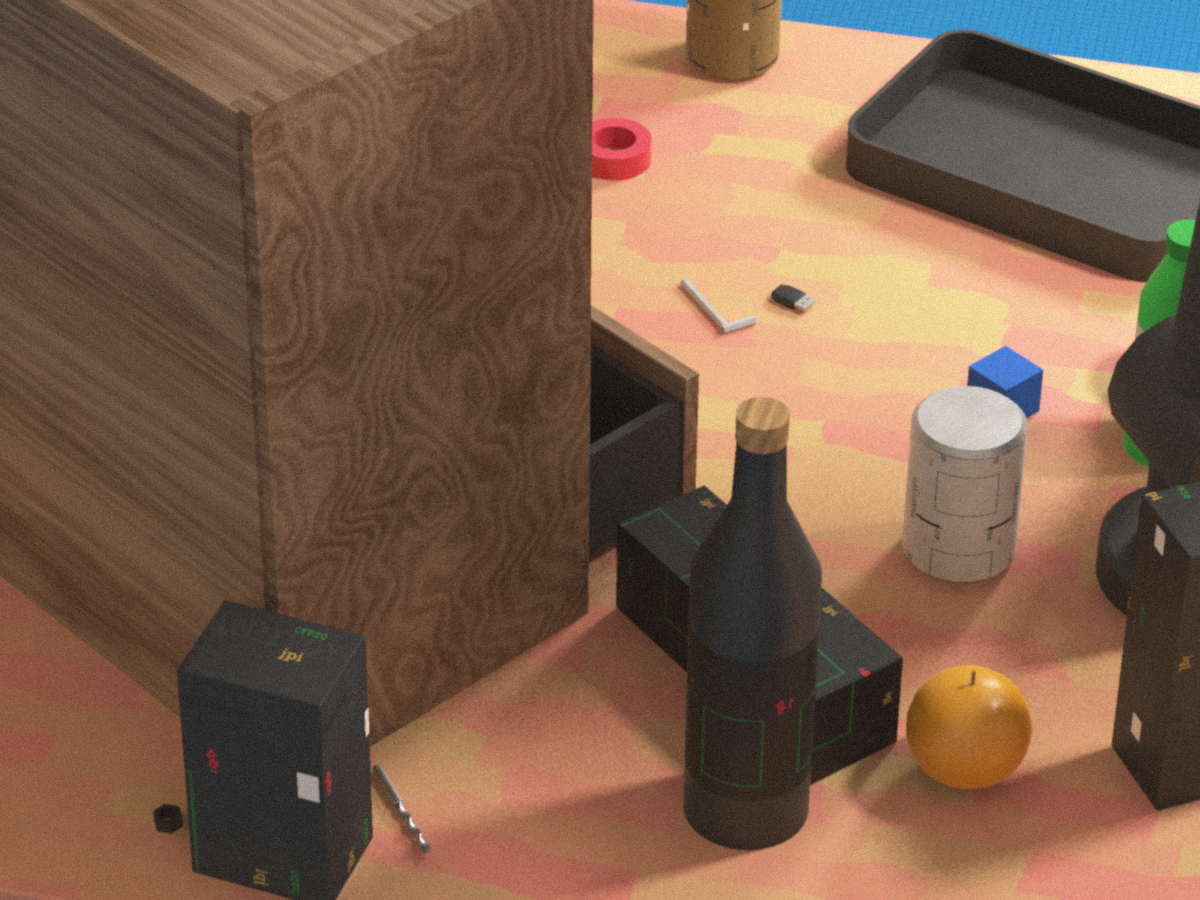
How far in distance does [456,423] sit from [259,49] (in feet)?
0.98

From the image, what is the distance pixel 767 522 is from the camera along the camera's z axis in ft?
7.29

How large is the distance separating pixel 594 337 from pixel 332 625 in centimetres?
33.7

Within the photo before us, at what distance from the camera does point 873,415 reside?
2.68m

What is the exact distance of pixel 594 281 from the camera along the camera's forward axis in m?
2.80

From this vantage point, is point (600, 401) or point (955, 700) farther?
point (600, 401)

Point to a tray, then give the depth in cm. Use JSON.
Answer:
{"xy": [1033, 150], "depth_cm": 292.9}

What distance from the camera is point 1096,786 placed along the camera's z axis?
7.863 feet

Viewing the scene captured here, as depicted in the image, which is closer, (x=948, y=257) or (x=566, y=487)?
(x=566, y=487)

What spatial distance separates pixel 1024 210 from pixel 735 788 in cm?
66.6

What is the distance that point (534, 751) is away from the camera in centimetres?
241.7

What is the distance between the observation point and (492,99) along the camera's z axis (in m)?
2.21

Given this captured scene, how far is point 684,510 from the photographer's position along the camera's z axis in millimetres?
2489

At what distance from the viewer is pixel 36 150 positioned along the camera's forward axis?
2.26 metres

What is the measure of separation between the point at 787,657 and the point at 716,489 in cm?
37.0

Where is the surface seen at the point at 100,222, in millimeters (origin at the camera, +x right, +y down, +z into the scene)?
(-284, -129, 2240)

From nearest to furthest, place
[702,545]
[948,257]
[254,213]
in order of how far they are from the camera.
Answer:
[254,213] < [702,545] < [948,257]

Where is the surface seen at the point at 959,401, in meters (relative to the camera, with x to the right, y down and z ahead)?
(0.229, -0.031, 2.515)
